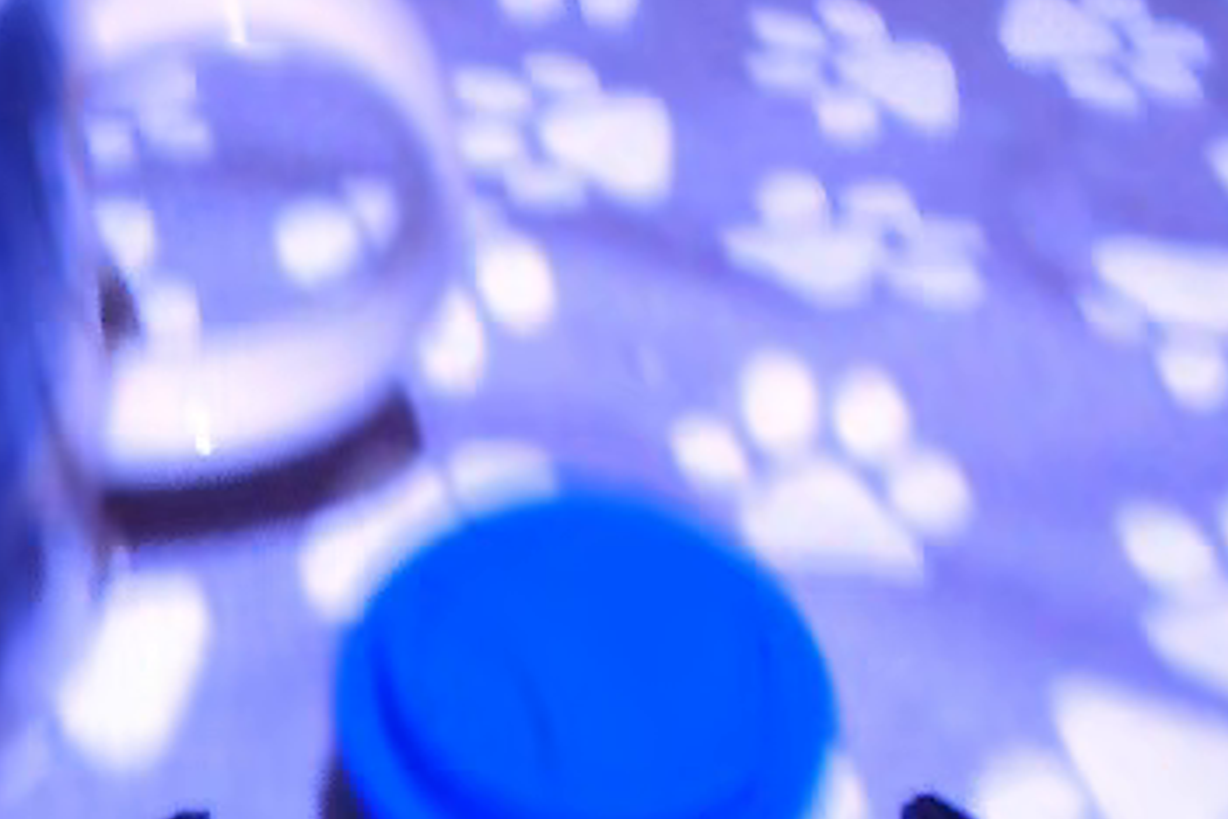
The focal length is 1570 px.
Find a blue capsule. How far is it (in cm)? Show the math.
Position in the image: (582, 740)
Edge pixels: (363, 809), (820, 653)
Span in the image = √((820 − 363)² + (809 − 653)²) = 483 px
Physical span ≈ 3.5 cm
Depth = focal length × physical span ÷ span in the image = 1570 × 3.5 ÷ 483 = 11.4 cm
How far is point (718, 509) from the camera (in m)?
0.17
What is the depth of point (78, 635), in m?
0.15
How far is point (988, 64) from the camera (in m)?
0.24
